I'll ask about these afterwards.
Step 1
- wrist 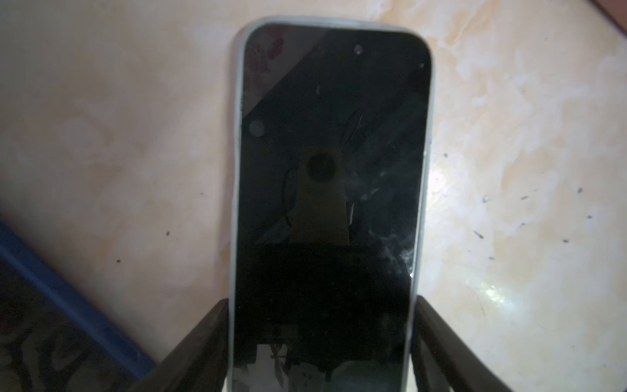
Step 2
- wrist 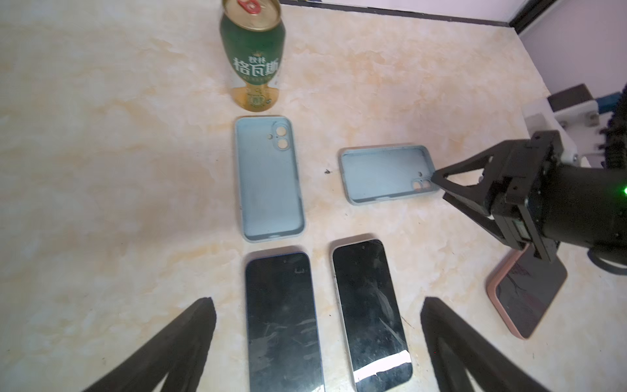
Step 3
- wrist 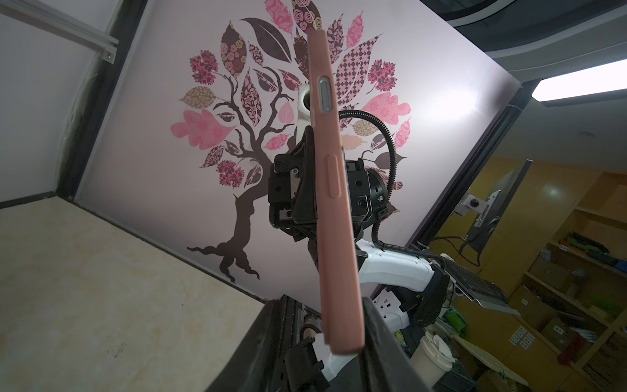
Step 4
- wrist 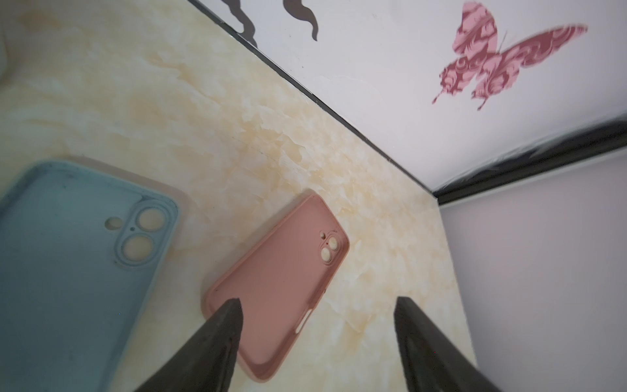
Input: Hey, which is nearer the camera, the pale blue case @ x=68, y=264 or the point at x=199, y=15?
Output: pale blue case @ x=68, y=264
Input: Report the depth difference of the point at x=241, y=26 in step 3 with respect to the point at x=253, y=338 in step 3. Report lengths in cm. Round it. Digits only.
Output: 54
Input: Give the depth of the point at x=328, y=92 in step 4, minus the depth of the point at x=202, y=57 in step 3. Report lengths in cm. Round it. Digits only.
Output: -25
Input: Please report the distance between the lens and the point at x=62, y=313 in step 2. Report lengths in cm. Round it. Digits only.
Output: 19
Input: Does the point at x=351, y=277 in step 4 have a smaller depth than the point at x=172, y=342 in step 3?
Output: Yes.
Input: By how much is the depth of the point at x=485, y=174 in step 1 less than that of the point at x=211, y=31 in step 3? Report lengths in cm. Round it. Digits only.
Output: 50
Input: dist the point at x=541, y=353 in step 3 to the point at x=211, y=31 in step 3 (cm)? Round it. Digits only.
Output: 390
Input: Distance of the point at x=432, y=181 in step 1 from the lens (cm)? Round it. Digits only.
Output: 10
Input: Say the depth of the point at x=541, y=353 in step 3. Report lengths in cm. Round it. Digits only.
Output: 240
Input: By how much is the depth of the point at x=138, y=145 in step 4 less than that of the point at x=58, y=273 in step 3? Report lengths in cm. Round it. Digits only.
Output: 29
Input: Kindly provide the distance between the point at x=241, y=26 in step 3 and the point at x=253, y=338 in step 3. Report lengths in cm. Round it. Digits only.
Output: 73
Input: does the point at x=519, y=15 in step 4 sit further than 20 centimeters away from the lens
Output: Yes.
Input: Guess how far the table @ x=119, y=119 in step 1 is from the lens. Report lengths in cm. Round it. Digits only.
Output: 9
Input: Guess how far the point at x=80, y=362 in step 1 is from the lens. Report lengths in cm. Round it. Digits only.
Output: 9
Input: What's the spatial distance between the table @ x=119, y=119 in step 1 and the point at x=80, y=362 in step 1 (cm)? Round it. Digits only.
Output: 9
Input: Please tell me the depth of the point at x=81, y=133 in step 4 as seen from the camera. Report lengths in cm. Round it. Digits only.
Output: 14
